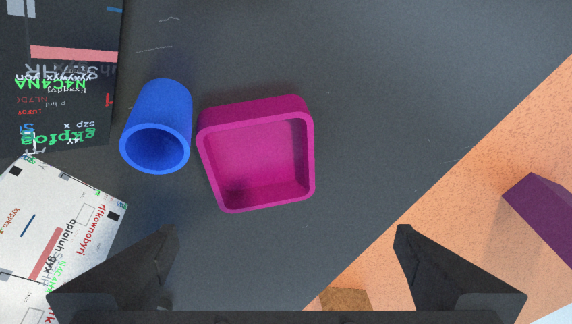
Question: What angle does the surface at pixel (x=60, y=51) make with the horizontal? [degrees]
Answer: 33

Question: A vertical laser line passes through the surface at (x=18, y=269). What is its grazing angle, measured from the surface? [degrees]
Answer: 13

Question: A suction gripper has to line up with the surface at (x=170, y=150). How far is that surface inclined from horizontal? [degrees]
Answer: 89

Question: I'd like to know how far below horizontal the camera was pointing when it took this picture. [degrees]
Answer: 47

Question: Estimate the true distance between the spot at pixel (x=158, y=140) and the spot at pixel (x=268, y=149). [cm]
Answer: 11.3

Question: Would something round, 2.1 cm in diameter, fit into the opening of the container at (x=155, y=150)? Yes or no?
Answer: Yes.

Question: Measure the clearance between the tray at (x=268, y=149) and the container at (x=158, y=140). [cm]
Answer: 0.7

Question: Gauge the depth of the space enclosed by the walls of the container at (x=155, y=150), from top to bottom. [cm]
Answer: 6.3

